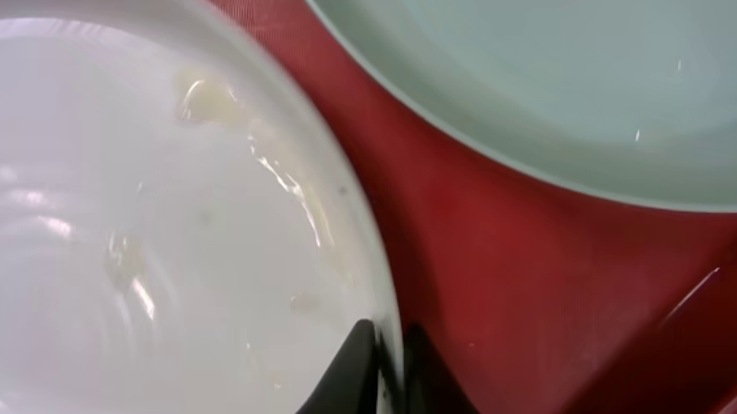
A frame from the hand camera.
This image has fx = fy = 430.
Question: What distance along the pointing axis separates the jaws from the white plate seen at <182, 273>? I need it in cm. Number only.
Answer: 1.1

Question: Estimate the straight-line distance from the gripper tips to the red tray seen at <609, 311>. I need it in cm. Number only.
Answer: 5.2

Question: lateral offset of the white plate seen at <182, 273> from the gripper fingers? I need it in cm.
Answer: left 5.0

Question: If I want the jaws centered on the white plate seen at <182, 273> vertically in the wrist view, how far up or down do I go? I need it in cm.
Answer: up 1.0

